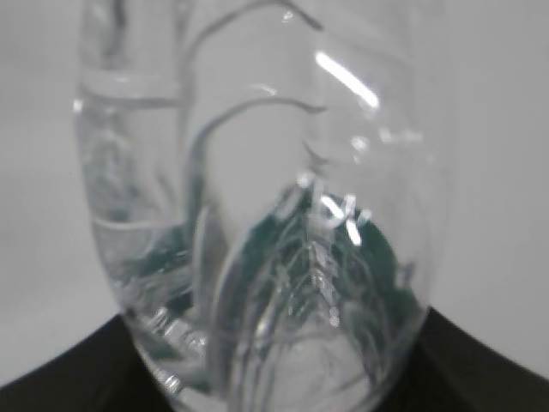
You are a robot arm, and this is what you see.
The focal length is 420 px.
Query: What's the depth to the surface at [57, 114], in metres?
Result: 0.25
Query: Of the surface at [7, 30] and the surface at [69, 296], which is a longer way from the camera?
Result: surface at [69, 296]
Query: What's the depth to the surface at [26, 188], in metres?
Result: 0.23
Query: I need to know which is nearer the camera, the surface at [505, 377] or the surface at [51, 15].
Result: surface at [505, 377]
